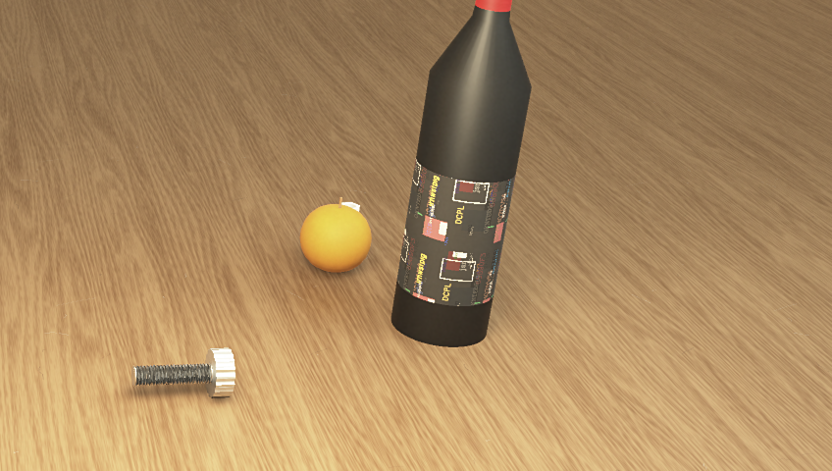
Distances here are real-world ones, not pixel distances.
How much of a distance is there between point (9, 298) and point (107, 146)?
425 mm

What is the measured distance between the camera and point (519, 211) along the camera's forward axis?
1.636m

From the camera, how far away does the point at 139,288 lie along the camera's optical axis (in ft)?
4.247

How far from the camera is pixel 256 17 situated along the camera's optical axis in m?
2.308

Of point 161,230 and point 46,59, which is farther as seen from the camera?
point 46,59

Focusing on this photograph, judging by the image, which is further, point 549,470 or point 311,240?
point 311,240

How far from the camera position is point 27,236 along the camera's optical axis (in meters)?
1.365

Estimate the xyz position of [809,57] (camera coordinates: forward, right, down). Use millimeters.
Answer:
(2651, 719, -325)

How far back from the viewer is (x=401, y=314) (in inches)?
50.63

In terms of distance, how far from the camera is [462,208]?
1229mm

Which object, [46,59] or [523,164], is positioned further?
[46,59]

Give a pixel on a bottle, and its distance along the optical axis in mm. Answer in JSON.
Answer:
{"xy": [462, 183], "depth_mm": 1221}

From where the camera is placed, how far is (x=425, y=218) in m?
1.245

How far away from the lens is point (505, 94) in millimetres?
1198

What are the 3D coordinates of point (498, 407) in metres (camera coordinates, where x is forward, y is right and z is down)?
(1.184, 0.068, 0.140)

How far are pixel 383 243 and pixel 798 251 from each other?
497mm

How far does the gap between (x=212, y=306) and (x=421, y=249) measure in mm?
193

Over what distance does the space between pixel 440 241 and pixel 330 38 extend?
106.3 cm
